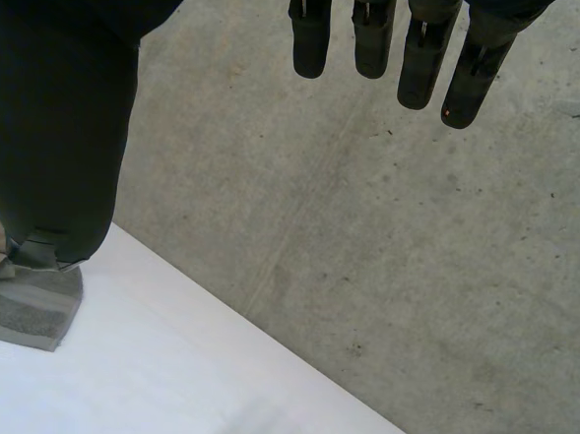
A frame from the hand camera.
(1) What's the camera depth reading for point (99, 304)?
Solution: 542 mm
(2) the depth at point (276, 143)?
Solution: 732 mm
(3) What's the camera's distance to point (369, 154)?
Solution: 671 mm
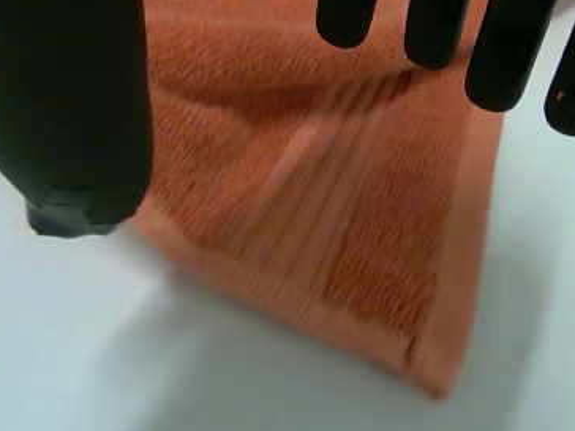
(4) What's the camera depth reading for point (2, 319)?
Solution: 156 mm
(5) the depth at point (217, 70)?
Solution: 208 mm
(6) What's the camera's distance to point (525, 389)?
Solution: 169 mm
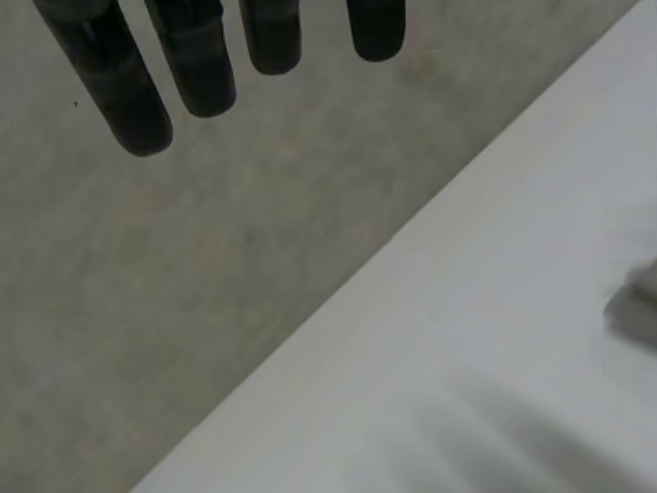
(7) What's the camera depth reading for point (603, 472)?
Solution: 227 mm
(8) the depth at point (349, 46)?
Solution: 655 mm
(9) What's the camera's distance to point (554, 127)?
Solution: 577 mm
